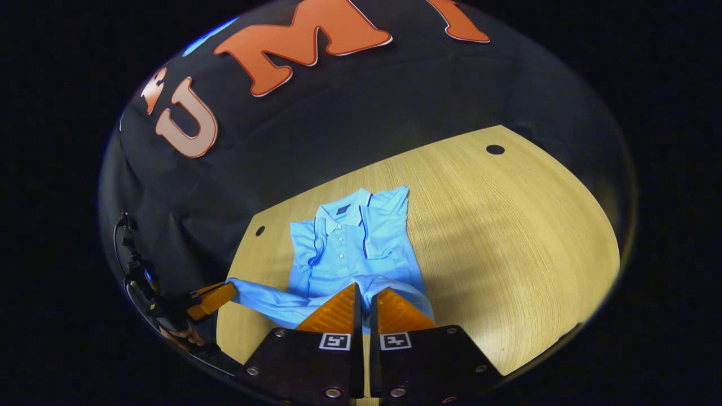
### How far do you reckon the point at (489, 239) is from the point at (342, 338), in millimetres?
about 283 millimetres

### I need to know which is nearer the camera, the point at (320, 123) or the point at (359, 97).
the point at (359, 97)

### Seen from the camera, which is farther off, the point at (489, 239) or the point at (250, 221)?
the point at (250, 221)

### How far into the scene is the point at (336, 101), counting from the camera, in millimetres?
about 363 millimetres

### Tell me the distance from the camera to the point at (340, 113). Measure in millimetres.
about 395 millimetres

